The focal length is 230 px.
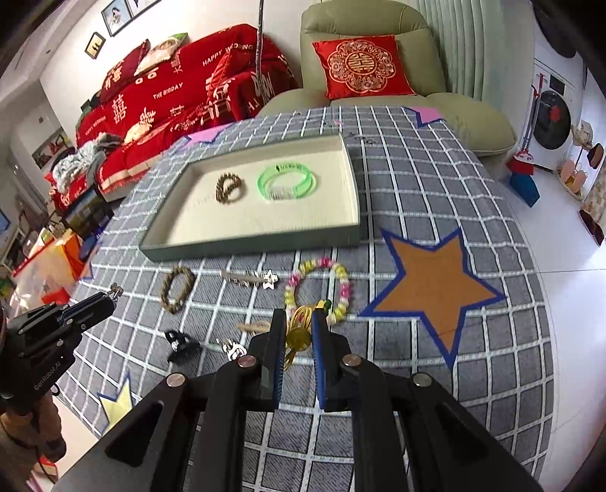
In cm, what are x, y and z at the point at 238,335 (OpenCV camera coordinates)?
(-5.6, 7.4, 21.2)

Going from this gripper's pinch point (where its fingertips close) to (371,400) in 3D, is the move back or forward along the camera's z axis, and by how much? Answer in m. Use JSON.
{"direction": "back", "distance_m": 0.076}

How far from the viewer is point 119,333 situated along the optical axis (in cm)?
23.8

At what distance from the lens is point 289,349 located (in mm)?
121

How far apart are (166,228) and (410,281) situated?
34.3 centimetres

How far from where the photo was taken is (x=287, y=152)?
0.367 metres

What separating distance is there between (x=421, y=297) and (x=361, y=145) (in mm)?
288

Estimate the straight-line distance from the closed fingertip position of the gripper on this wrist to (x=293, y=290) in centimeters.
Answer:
9.5

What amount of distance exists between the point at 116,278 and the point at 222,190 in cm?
23.4

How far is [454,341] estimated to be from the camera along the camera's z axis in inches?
6.45

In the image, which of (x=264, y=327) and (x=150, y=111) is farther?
(x=150, y=111)

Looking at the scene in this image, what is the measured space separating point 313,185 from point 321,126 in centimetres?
21.2

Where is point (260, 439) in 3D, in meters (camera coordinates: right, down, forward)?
(-0.031, 0.152, 0.151)

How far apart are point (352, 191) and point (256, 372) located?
25.8 cm

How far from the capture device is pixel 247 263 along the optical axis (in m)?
0.258

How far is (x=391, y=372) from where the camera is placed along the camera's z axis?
165 millimetres

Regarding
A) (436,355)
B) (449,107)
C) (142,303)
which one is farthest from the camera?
(449,107)

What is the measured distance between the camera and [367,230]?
0.826 feet

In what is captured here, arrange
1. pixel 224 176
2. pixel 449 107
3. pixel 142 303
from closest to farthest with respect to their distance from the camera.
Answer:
pixel 142 303
pixel 224 176
pixel 449 107

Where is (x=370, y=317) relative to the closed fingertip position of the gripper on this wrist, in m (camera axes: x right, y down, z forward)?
(0.065, 0.016, 0.068)

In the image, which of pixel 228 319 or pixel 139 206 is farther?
pixel 139 206

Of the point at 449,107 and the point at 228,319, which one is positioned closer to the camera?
the point at 228,319

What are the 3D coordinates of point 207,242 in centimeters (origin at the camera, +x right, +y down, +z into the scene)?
(-9.9, -1.8, 24.6)

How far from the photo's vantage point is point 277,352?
0.078 metres

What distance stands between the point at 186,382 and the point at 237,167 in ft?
1.281

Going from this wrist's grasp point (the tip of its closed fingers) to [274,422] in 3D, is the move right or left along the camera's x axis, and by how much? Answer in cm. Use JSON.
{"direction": "left", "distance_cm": 2.0}

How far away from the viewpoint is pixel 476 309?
0.568 feet
